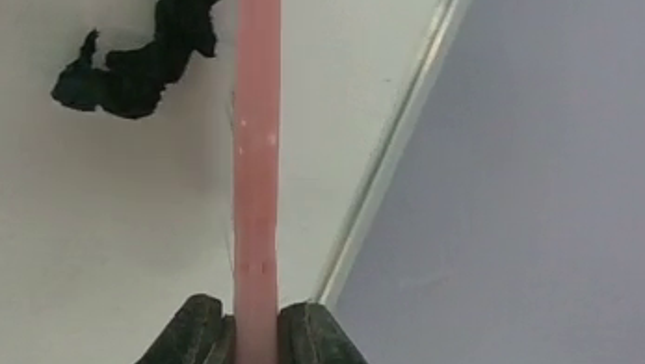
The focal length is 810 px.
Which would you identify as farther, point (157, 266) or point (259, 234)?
point (157, 266)

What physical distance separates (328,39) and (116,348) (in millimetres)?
145

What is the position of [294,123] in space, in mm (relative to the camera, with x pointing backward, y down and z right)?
(-319, -23, -11)

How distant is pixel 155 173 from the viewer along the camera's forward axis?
0.289 m

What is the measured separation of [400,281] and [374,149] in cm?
7.2

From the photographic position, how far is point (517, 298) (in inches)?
13.88

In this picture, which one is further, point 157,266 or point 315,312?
point 157,266

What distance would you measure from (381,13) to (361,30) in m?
0.011

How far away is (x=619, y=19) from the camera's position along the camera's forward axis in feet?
1.122

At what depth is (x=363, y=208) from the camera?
14.23 inches

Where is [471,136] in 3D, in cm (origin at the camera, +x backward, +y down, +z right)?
(-37.5, -2.0, 6.7)

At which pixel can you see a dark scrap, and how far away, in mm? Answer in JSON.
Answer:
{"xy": [177, 30], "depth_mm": 260}

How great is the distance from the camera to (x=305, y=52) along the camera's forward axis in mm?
308

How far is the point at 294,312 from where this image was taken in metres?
0.127

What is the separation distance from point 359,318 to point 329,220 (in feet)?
0.209

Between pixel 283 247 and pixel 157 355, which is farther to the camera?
pixel 283 247

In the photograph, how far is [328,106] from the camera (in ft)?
1.069

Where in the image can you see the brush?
(259, 97)

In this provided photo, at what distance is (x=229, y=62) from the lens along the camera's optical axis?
290mm
